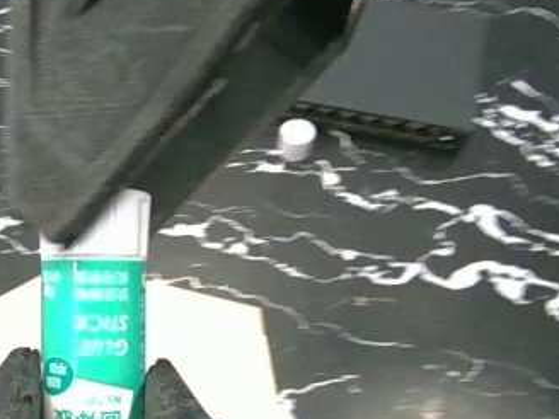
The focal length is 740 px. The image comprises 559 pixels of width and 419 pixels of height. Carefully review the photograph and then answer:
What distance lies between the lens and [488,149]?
1.773ft

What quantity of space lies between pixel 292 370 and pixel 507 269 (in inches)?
5.92

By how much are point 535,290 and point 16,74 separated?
0.428 m

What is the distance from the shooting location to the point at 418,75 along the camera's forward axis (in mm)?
533

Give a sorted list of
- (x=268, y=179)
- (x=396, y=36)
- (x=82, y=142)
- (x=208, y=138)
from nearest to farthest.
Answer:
(x=82, y=142) < (x=208, y=138) < (x=268, y=179) < (x=396, y=36)

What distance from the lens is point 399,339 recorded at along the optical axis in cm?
46.1

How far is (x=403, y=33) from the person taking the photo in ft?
1.808

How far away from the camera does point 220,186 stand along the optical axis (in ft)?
1.640

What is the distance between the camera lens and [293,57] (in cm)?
18.4

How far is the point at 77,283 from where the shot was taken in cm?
12.0

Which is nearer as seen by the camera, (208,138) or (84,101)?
(84,101)

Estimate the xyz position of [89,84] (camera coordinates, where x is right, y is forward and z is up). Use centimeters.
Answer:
(-3.0, 11.5, 2.0)

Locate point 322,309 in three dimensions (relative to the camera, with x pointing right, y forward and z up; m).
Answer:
(0.025, 0.465, -0.061)

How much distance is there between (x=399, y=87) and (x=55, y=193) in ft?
1.427

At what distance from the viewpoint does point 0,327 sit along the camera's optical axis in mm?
429

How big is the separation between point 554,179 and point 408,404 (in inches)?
7.41

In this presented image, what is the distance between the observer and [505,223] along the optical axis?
0.511m

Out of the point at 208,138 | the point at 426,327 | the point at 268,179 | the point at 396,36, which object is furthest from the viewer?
the point at 396,36

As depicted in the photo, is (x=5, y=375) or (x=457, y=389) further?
(x=457, y=389)

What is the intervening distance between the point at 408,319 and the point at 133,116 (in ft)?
1.237

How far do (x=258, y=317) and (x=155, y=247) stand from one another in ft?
0.262

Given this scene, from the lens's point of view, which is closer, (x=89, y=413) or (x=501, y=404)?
(x=89, y=413)

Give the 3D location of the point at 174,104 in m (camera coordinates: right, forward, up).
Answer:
(-0.016, 0.114, 0.016)
